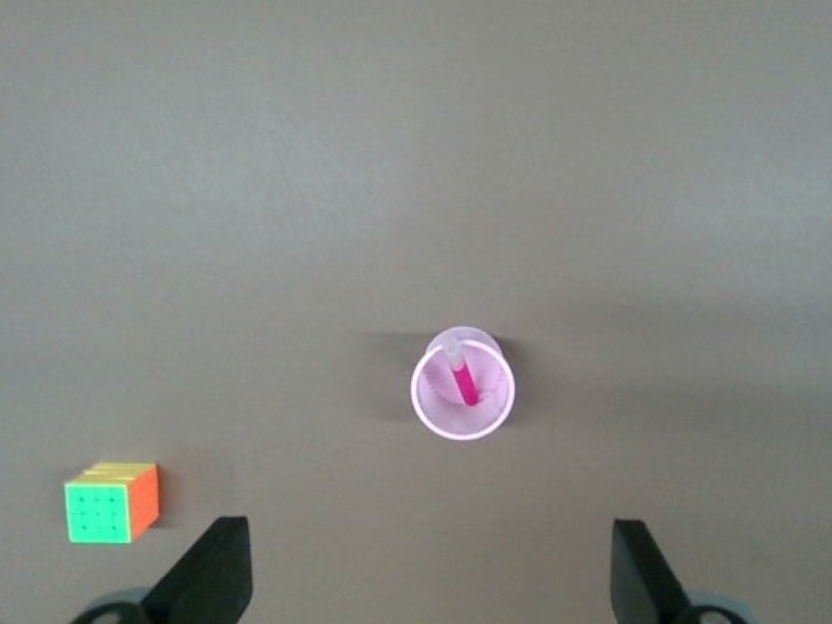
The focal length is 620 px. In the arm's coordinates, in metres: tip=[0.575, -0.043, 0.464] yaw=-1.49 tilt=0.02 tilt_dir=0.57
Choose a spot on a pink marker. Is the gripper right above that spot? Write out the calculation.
Pink marker: pixel (453, 346)
Where the gripper would land: (463, 366)
Error right in the image: about -0.008 m
Error up in the image: about 0.019 m
Image right, in the arm's axes = (cos(yaw), sin(yaw)) = (cos(-1.49), sin(-1.49)) = (0.081, -0.997)
Image up, in the arm's axes = (-sin(yaw), cos(yaw)) = (0.997, 0.081)
Move = error right * image right + error up * image up = -0.008 * (0.081, -0.997) + 0.019 * (0.997, 0.081) = (0.018, 0.010) m
Target = tip + move = (0.575, -0.043) + (0.018, 0.010) = (0.593, -0.033) m
Length of the move = sqrt(0.018^2 + 0.010^2) = 0.021 m
Lined up (within 0.02 m)? 0.021 >= 0.02, so no
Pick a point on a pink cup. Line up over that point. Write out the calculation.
Pink cup: pixel (439, 405)
Where the gripper would land: (463, 366)
Error right in the image: about -0.026 m
Error up in the image: about -0.045 m
Image right, in the arm's axes = (cos(yaw), sin(yaw)) = (cos(-1.49), sin(-1.49)) = (0.081, -0.997)
Image up, in the arm's axes = (-sin(yaw), cos(yaw)) = (0.997, 0.081)
Move = error right * image right + error up * image up = -0.026 * (0.081, -0.997) + (-0.045) * (0.997, 0.081) = (-0.047, 0.022) m
Target = tip + move = (0.575, -0.043) + (-0.047, 0.022) = (0.528, -0.021) m
Length of the move = sqrt((-0.047)^2 + 0.022^2) = 0.052 m
Lined up before the move (within 0.02 m)? 0.052 >= 0.02, so no
